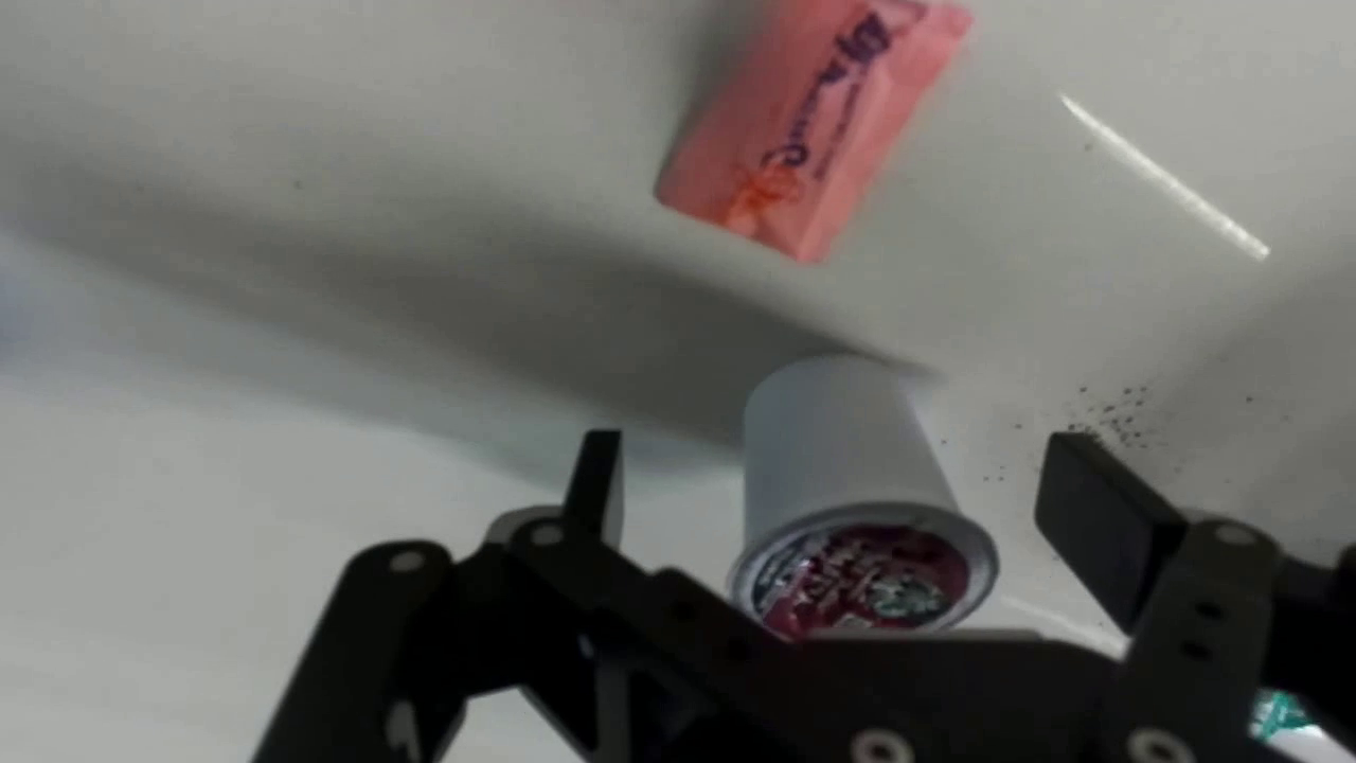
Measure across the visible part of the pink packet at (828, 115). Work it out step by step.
True size: about 2.8 cm
Edge pixels: (741, 58), (887, 153)
Size in pixels = sqrt((887 - 741)^2 + (153 - 58)^2) = 174 px
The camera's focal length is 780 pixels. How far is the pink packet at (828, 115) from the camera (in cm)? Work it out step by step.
Distance from the camera = focal length * true size / size in pixels = 780 * 2.8 / 174 = 12.6 cm
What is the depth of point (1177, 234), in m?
0.14
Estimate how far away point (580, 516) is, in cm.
12.6
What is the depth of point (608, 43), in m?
0.12
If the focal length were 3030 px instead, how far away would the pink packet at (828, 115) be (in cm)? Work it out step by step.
Distance from the camera = focal length * true size / size in pixels = 3030 * 2.8 / 174 = 48.8 cm
